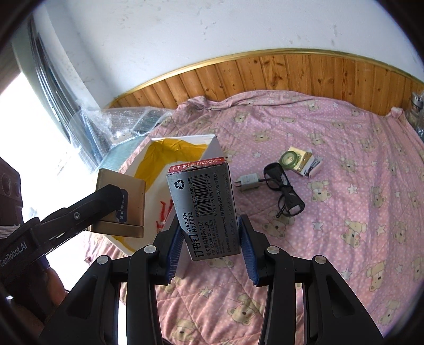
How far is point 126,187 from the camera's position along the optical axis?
12.5 centimetres

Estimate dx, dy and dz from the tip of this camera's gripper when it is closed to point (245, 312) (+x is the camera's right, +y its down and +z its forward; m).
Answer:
(0.063, 0.207, 0.081)

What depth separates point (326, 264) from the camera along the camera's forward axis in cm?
5.8

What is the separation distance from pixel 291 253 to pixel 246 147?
328 millimetres

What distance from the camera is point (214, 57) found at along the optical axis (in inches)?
20.81

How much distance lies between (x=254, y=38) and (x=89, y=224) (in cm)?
65.4

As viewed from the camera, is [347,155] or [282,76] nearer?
[347,155]

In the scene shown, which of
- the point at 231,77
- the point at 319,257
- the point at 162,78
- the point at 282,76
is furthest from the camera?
the point at 162,78

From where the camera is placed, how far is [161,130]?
675 mm

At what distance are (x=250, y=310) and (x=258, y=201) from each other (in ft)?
0.78

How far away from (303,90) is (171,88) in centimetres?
60.4

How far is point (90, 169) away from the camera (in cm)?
93.9

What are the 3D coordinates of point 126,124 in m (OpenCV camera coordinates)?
(-0.477, -0.292, 0.818)

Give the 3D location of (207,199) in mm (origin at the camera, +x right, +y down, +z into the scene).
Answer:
(-1, 14, 98)

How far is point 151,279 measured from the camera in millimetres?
62

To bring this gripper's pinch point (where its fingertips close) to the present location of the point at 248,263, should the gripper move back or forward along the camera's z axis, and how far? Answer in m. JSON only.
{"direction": "back", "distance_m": 0.047}

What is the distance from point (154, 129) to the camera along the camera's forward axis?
27.16 inches

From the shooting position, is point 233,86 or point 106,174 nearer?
point 106,174

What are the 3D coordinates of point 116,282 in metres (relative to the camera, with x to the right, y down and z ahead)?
(-0.048, 0.055, 0.061)

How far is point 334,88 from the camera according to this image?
40.9 centimetres

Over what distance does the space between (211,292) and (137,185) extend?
26.0 centimetres

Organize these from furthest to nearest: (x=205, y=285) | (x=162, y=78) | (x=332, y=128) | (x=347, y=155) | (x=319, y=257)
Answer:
(x=162, y=78) > (x=332, y=128) > (x=347, y=155) > (x=205, y=285) > (x=319, y=257)

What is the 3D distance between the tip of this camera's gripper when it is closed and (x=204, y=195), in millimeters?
41

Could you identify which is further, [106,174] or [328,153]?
[328,153]

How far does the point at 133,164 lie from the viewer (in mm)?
430

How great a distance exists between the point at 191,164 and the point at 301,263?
8.6 centimetres

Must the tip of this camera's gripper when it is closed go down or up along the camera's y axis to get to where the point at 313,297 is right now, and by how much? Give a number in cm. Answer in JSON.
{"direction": "down", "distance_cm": 1.7}
